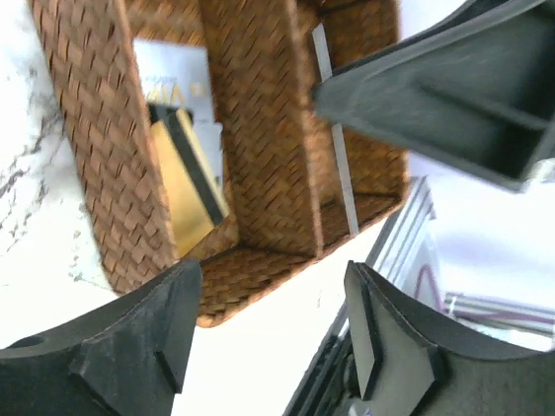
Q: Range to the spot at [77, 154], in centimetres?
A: 21.1
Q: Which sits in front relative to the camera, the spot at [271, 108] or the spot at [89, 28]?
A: spot at [89, 28]
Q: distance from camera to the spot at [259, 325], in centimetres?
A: 33.6
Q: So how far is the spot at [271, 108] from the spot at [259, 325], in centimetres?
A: 18.6
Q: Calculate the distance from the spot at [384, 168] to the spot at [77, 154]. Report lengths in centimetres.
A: 26.7
